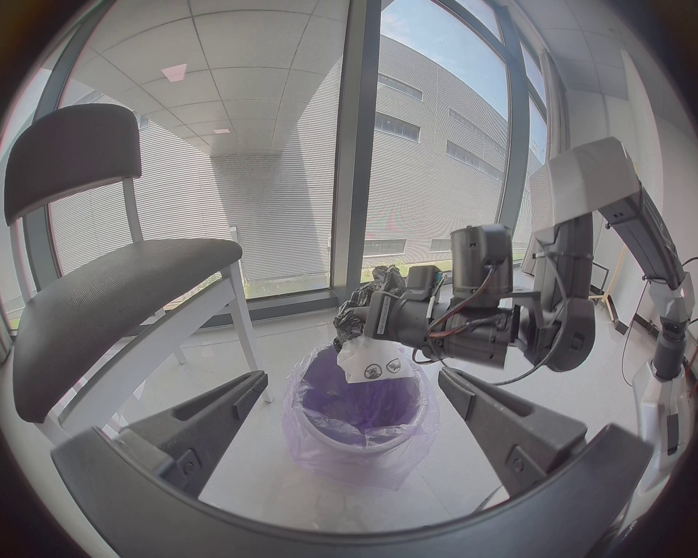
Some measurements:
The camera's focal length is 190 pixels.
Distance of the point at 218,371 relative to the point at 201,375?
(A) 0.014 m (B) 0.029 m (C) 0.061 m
(C) 0.061 m

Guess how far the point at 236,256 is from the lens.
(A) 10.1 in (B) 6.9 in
(A) 10.1 in

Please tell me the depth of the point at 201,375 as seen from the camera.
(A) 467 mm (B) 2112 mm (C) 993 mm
(A) 467 mm

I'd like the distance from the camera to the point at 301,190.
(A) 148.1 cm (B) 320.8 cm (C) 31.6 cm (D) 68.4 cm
(D) 68.4 cm

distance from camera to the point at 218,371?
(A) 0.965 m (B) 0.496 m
(B) 0.496 m

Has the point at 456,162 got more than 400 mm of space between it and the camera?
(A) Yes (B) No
(A) Yes

